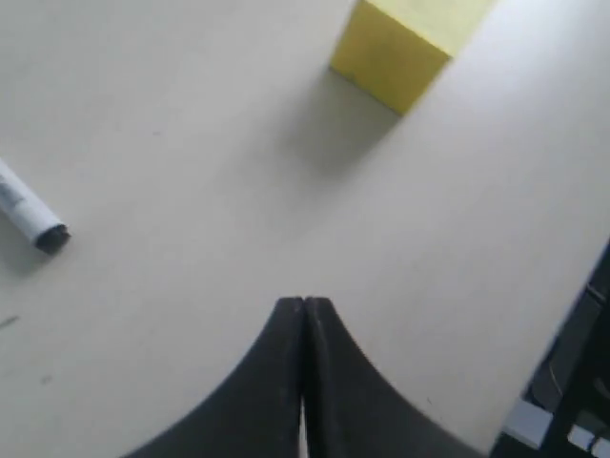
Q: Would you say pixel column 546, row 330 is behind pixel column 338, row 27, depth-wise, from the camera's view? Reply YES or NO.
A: NO.
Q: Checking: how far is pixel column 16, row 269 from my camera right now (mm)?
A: 212
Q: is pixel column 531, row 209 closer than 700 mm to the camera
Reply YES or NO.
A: YES.
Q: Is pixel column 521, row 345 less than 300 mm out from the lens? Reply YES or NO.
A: YES.
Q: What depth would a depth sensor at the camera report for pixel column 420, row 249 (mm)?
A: 249
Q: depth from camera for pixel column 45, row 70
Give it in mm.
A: 247
